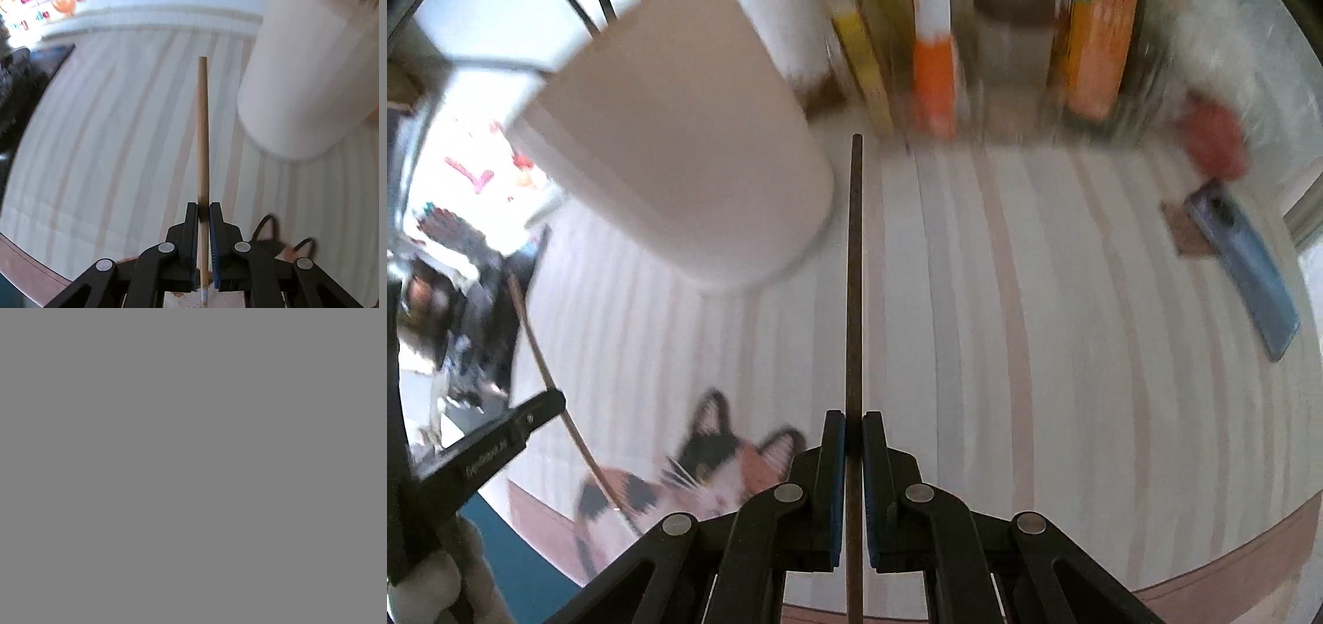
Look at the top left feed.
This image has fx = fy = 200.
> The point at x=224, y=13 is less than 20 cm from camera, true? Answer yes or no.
No.
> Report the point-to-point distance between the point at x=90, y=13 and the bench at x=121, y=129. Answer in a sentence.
In the real scene, the point at x=90, y=13 and the bench at x=121, y=129 are separated by 32.1 cm, point to point.
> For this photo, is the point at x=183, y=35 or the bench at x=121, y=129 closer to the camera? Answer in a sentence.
Between the bench at x=121, y=129 and the point at x=183, y=35, the nearer to the camera turns out to be the bench at x=121, y=129.
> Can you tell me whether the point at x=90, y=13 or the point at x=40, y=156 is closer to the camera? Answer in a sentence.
Of the point at x=90, y=13 and the point at x=40, y=156, the camera is closer to the point at x=40, y=156.
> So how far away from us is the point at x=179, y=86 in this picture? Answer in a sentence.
From the lens, the point at x=179, y=86 is about 28.7 cm away.
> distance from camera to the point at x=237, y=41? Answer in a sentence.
The point at x=237, y=41 is at a depth of 32.0 cm.
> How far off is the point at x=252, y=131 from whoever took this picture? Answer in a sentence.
From where the picture was taken, the point at x=252, y=131 is about 22.8 cm away.
